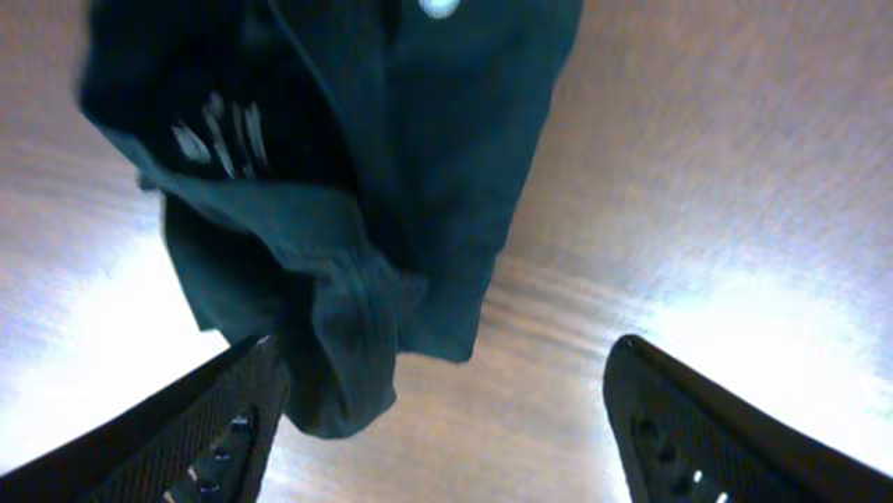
[INFO] lens-to-grey-blue garment at (463, 70) distance: 17 cm
[INFO] vertical error from the gripper axis to the grey-blue garment at (463, 70), wrist view: 6 cm up
